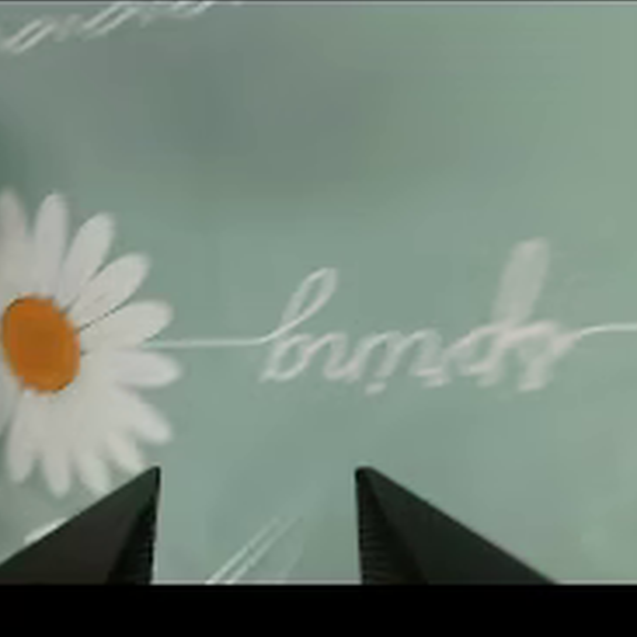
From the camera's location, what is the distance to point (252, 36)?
0.262 meters

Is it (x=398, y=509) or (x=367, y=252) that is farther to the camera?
(x=367, y=252)

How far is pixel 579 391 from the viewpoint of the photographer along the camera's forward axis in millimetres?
244

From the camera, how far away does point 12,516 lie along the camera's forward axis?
1.079ft

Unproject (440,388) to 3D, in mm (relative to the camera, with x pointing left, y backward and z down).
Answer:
(-39, -258, 22)

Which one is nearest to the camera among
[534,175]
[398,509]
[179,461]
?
[398,509]

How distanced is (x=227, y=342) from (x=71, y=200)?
0.081m

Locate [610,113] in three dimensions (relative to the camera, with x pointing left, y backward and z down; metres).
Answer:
(-0.081, -0.233, -0.057)

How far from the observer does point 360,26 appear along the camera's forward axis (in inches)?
9.88

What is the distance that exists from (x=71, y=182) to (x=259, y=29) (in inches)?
3.51

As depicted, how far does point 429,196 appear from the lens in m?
0.250

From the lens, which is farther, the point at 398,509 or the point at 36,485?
the point at 36,485

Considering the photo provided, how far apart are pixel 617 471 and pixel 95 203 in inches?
7.74

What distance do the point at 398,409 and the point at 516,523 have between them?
2.01 inches

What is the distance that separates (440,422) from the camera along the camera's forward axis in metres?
0.260

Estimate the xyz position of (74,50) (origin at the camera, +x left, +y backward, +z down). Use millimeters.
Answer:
(87, -282, -96)

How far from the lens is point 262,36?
0.261 meters

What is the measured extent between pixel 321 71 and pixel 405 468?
13.1 cm

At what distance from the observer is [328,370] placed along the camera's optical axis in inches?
10.62

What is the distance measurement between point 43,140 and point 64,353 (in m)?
0.081

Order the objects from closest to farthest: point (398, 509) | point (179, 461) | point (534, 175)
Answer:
point (398, 509), point (534, 175), point (179, 461)

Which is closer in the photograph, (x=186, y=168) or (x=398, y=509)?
(x=398, y=509)

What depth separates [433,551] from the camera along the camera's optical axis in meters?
0.145
